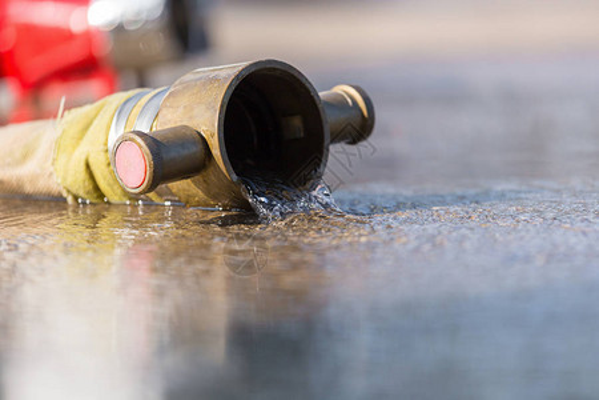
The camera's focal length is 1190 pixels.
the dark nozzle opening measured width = 7.1 cm
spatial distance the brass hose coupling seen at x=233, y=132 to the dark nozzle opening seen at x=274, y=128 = 2.7 cm
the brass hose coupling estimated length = 14.7 cm
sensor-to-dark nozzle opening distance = 69.3 cm
